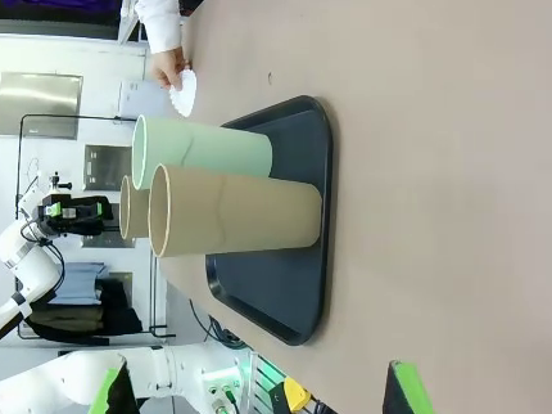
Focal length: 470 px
The mint cup at (163, 140) sits 48.7 cm from the camera.
The real-world length of the tan cup at (203, 211) comes to approximately 16.8 cm.
In reality, the tan cup at (203, 211) is 6.9 cm wide.
